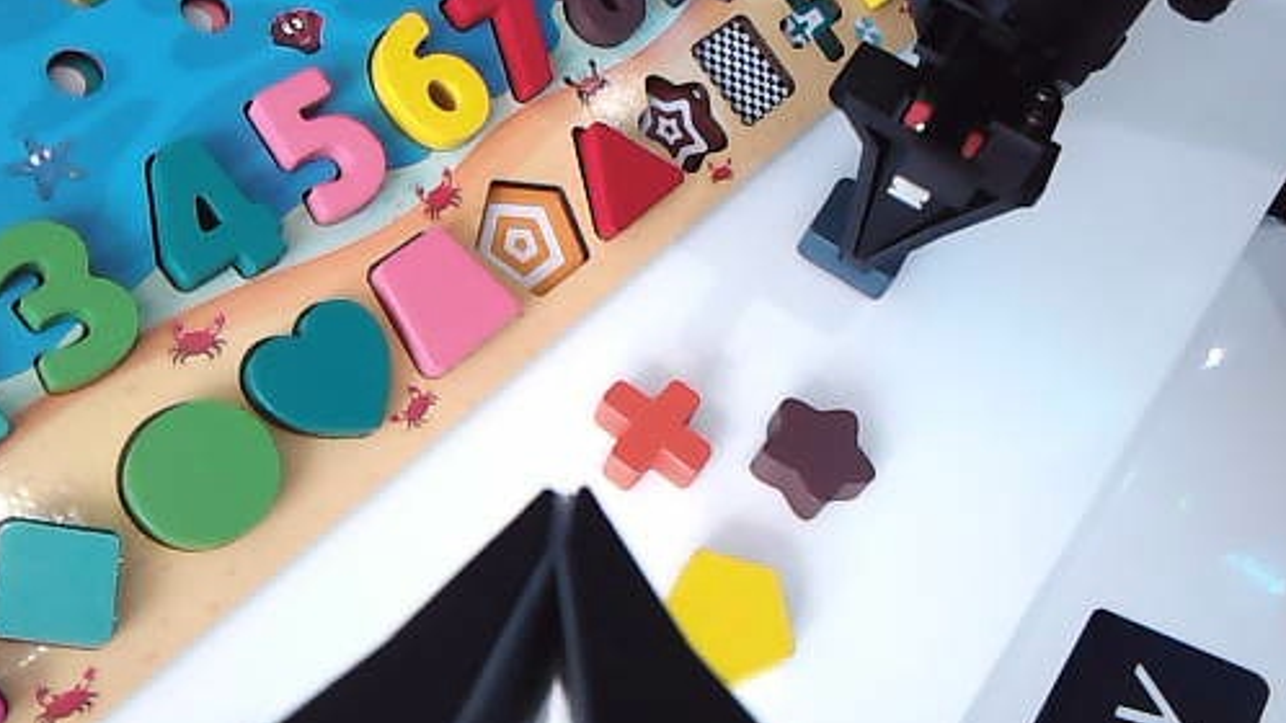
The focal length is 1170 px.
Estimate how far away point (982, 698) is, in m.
0.38
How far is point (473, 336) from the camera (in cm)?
35.1
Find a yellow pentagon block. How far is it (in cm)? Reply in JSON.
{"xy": [732, 615], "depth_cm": 34.6}
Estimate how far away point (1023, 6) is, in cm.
28.0
